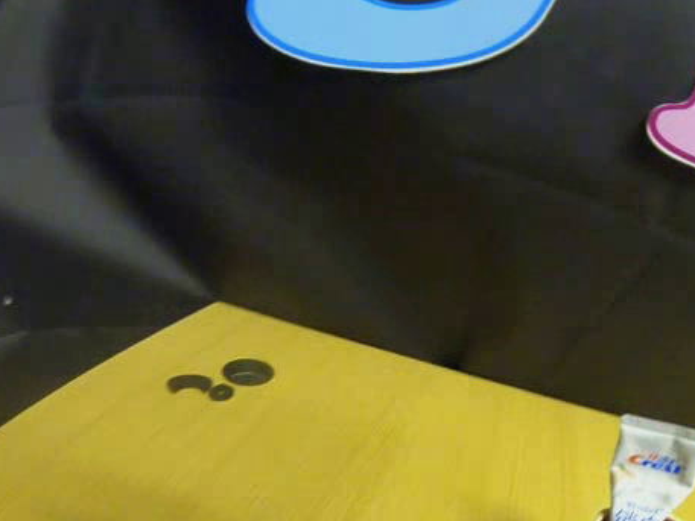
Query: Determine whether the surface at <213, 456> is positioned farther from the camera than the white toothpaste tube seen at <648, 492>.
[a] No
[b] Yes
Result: [b]
